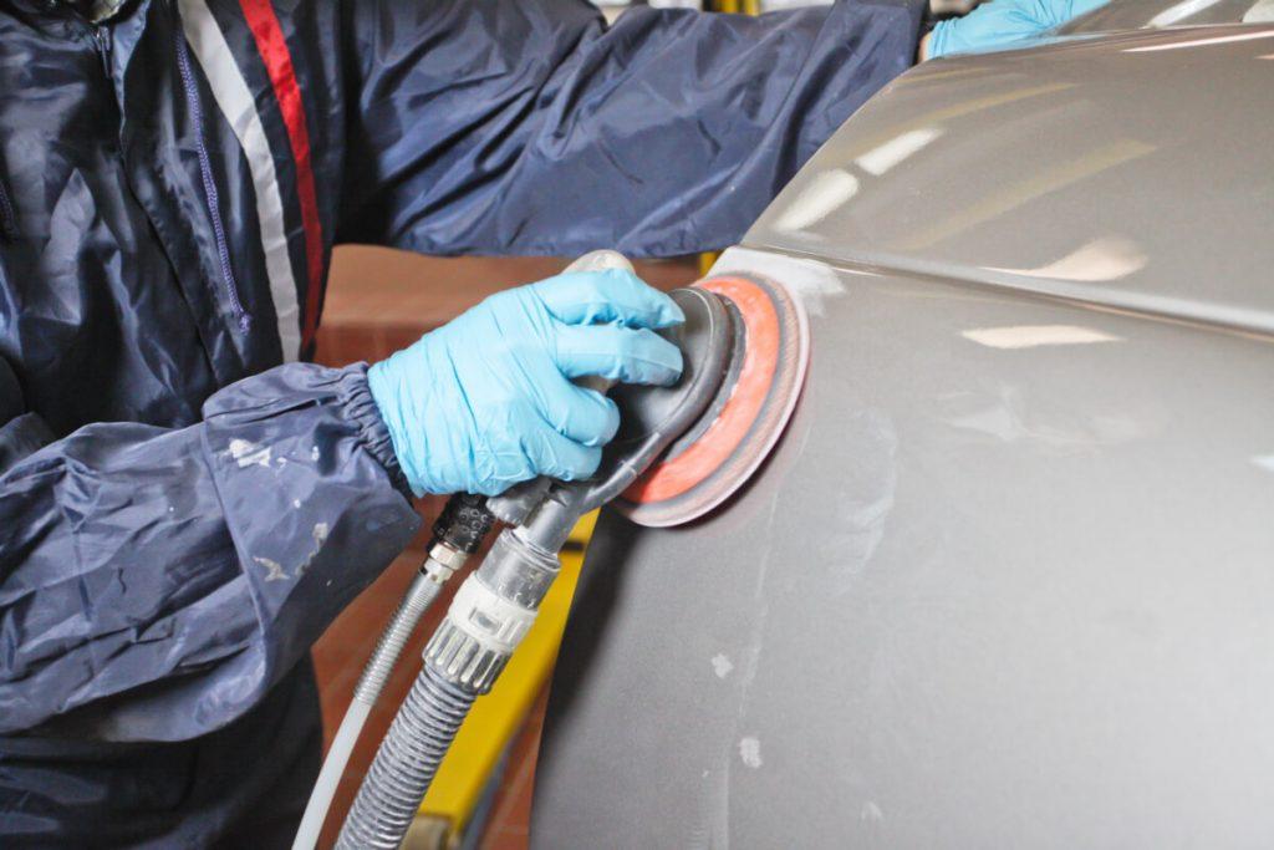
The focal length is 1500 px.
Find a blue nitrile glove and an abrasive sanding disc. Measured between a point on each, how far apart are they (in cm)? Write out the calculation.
Blue nitrile glove: at (523, 381), depth ~ 83.8 cm
Abrasive sanding disc: at (733, 408), depth ~ 80.8 cm
Difference in the image plane ~ 11.7 cm
Depth difference = 83.8 - 80.8 = 3.0 cm
Distance = sqrt(difference in the image plane**2 + depth difference**2) = sqrt(11.7**2 + 3.0**2) = 12.1 cm
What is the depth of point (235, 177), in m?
1.100
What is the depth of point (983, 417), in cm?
71.0
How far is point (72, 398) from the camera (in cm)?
103.1
